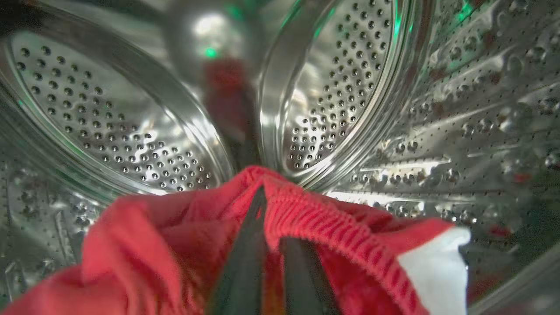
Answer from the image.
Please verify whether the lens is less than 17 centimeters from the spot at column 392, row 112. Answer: Nope.
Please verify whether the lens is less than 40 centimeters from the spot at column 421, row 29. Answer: Yep.
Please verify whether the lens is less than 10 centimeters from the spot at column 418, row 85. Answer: Nope.
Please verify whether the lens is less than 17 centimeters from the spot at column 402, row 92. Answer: Nope.
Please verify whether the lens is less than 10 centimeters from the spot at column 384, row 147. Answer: Nope.
